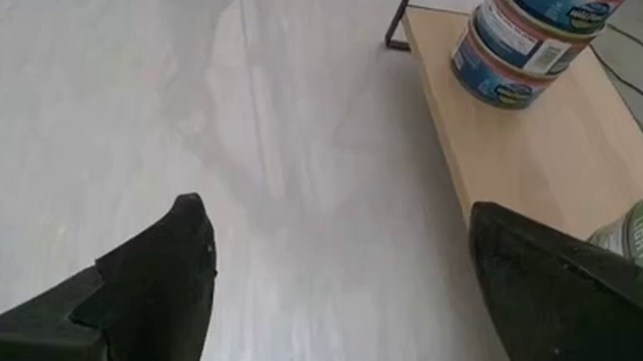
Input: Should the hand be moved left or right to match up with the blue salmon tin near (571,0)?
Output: Right
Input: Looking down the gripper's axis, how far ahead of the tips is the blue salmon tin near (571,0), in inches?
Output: 10.3 inches
